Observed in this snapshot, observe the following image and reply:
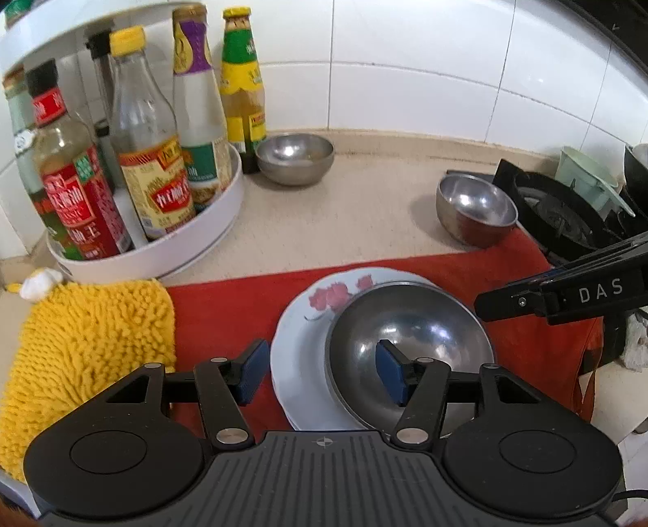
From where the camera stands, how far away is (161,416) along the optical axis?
0.199 ft

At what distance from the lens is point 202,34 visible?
0.21 meters

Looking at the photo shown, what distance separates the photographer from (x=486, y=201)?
37.9 centimetres

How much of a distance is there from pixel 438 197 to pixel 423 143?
221mm

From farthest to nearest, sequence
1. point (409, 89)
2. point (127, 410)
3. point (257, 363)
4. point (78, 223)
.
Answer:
point (409, 89) > point (78, 223) > point (257, 363) > point (127, 410)

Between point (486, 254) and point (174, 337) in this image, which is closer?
point (174, 337)

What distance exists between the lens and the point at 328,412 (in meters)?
0.19

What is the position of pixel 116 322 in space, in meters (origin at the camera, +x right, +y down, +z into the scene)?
(-0.205, 0.056, 0.246)

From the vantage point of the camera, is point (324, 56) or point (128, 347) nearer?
point (128, 347)

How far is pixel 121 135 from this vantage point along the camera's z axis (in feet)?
0.64

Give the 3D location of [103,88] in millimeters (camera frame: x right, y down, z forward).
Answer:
(-253, -205, 236)

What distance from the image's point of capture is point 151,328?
0.25 meters

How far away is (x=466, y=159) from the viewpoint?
21.60 inches

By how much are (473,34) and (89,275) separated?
66.6cm

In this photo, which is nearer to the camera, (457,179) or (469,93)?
(457,179)

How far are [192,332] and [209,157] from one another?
7.17 inches

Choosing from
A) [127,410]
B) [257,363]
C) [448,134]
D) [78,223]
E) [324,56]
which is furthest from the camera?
[448,134]

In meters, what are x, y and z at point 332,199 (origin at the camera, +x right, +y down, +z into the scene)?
(0.011, -0.091, 0.424)

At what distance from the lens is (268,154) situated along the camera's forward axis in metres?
0.43

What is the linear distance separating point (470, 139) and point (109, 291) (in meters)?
0.65

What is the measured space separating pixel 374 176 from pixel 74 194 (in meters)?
0.42

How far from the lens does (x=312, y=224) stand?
38.3cm

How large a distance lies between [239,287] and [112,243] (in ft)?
0.48
